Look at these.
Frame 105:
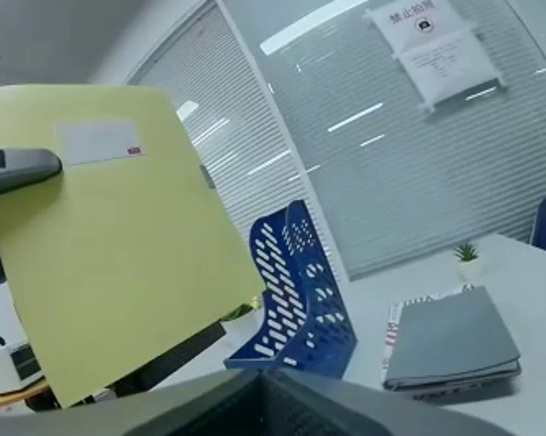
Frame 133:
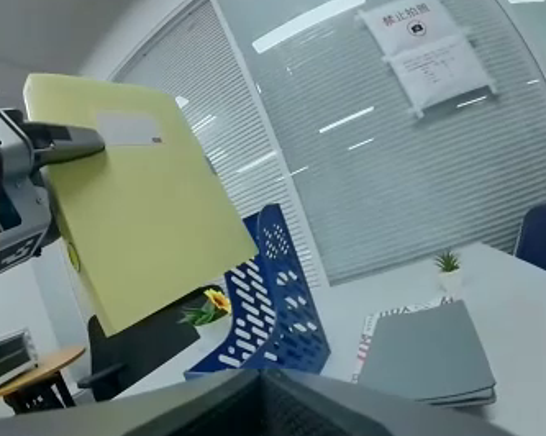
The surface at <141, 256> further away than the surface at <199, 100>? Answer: nope
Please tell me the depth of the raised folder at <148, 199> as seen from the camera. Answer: 26.4 cm, roughly.
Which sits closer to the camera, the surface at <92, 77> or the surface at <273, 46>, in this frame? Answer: The closer one is the surface at <273, 46>.
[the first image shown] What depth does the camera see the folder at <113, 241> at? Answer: Approximately 19.1 cm.
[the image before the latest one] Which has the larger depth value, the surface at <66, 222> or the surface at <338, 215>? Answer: The surface at <338, 215> is the more distant one.
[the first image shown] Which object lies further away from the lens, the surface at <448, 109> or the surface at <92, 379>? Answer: The surface at <448, 109>.
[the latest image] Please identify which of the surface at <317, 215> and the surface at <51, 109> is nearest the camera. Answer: The surface at <51, 109> is closest.
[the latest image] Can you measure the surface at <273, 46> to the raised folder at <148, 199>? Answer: 102.3 cm
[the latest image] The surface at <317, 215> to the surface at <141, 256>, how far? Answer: roughly 78.0 cm
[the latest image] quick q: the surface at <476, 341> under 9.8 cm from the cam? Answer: nope
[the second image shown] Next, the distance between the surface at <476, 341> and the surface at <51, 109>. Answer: Around 55.1 cm, point to point.
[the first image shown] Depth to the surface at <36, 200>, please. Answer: Estimated at 16.2 cm.
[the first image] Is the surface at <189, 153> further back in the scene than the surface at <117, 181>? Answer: yep
